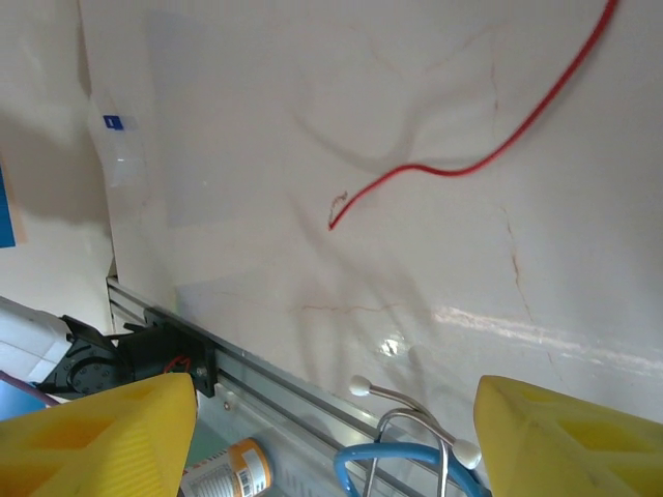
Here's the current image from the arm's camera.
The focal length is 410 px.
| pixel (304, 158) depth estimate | 0.291m. |
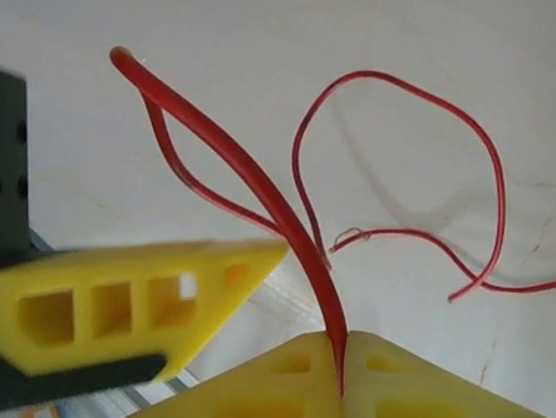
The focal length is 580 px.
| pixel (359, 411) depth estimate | 0.070m. |
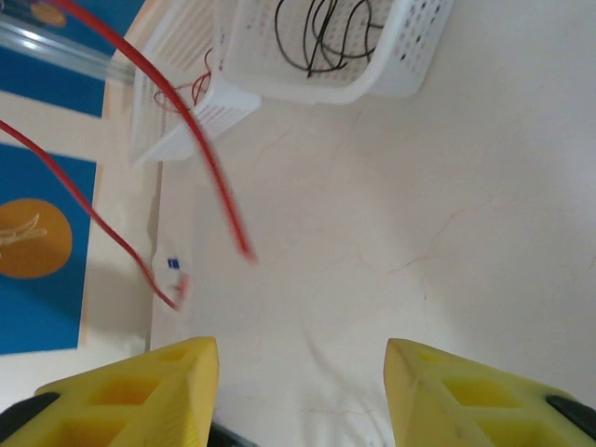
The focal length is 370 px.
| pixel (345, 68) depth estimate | 0.428m. |
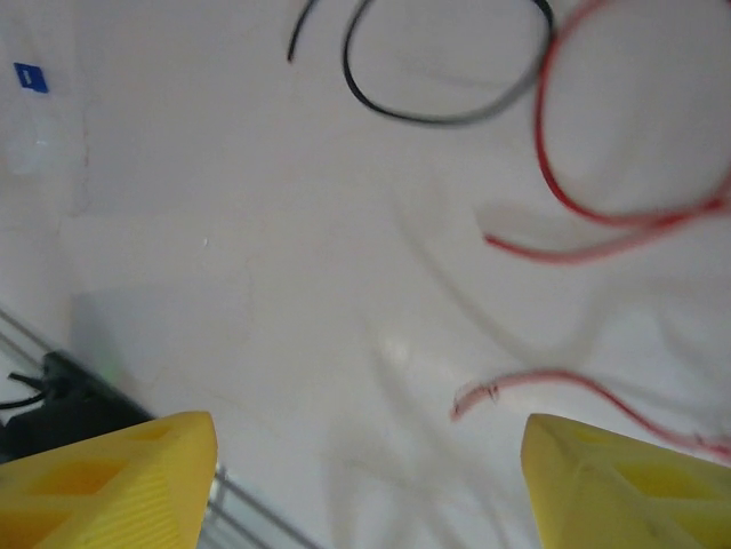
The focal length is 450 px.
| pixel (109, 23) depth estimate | 0.344m. |
